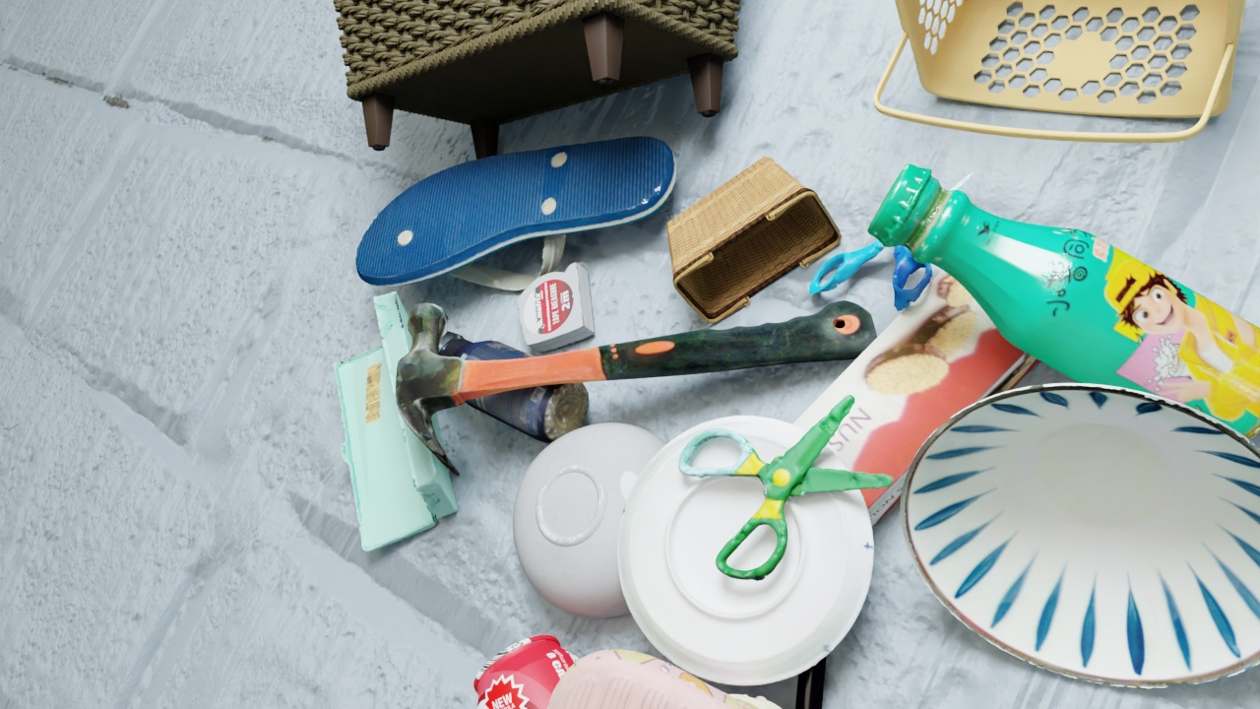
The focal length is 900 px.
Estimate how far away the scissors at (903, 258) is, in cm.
58.3
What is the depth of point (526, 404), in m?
0.675
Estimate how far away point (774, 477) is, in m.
0.513
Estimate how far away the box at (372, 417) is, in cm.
73.8
